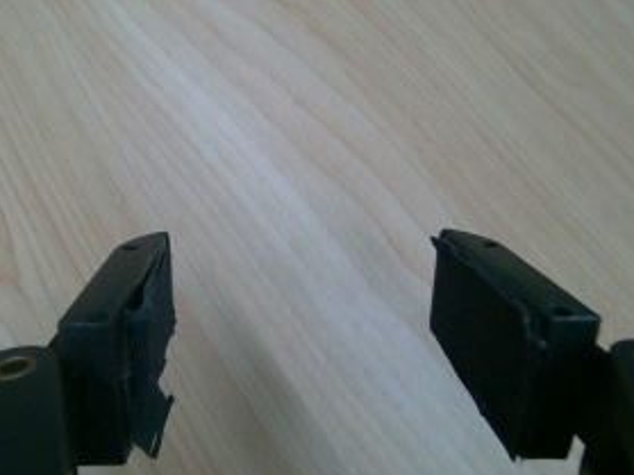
Operator: Tell which is farther away: pixel 39,132 or pixel 212,32.
Robot: pixel 212,32
Operator: Tell which is farther away: pixel 498,264 or pixel 223,219.
Robot: pixel 223,219
